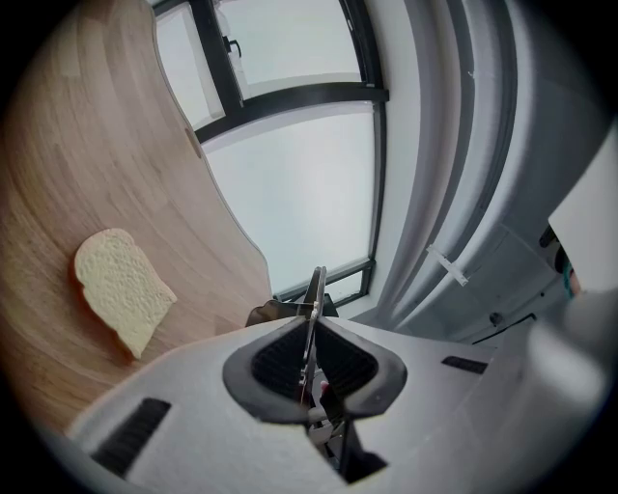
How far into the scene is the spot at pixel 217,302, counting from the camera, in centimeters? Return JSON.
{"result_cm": 28.7}
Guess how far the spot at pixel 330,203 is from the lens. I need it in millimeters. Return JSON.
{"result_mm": 1147}
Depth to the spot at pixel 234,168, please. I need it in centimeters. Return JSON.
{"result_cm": 77.6}
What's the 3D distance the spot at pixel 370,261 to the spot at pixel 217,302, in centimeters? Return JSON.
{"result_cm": 177.4}
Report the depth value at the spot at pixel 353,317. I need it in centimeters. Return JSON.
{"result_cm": 225.4}
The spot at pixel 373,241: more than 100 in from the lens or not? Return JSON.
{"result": false}
